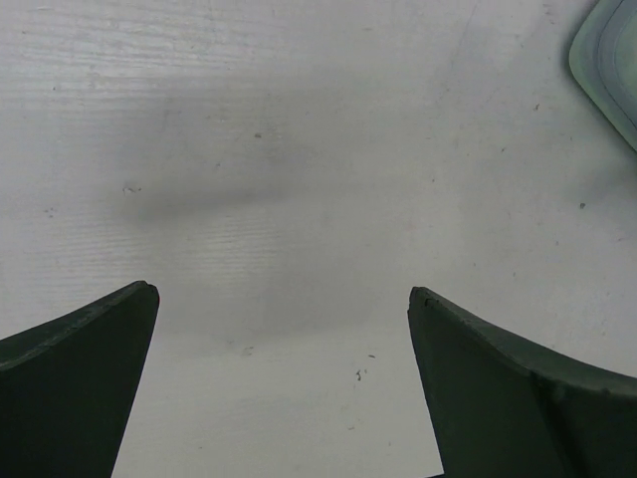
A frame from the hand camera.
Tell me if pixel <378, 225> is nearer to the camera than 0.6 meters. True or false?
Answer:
True
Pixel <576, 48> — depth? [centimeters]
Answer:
28 centimeters
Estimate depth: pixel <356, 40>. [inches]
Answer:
9 inches
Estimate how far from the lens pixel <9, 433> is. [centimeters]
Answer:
7 centimeters
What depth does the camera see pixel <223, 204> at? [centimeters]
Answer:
24 centimeters
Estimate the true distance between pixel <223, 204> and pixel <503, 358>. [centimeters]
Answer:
18 centimeters
